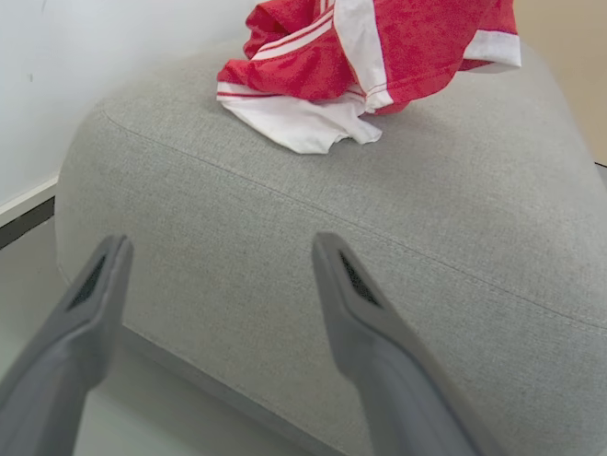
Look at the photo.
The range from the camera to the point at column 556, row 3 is one hundred thirty-eight centimetres.
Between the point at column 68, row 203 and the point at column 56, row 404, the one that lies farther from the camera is the point at column 68, row 203.
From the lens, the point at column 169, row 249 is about forty-one centimetres away.
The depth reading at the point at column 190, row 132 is forty-one centimetres.
